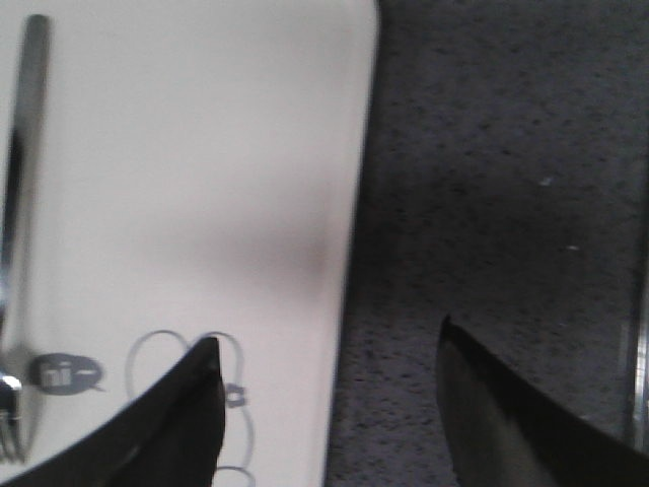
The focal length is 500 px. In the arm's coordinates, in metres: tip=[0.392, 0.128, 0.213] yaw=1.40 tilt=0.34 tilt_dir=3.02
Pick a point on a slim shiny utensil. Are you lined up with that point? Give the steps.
Slim shiny utensil: at (30, 88)
Going straight down, the gripper lands at: (335, 304)
Offset right in the image ≈ -0.121 m
Offset up in the image ≈ 0.091 m
Image right, in the arm's axes = (cos(yaw), sin(yaw)) = (cos(1.40), sin(1.40)) = (0.170, 0.985)
Image up, in the arm's axes = (-sin(yaw), cos(yaw)) = (-0.985, 0.170)
Move = offset right · image right + offset up · image up = -0.121 · (0.170, 0.985) + 0.091 · (-0.985, 0.170) = (-0.110, -0.104) m
Target = tip + move = (0.392, 0.128) + (-0.110, -0.104) = (0.282, 0.024) m
Length of the move = √((-0.110)² + (-0.104)²) = 0.151 m
Lined up (within 0.02 m)? 0.151 ≥ 0.02, so no
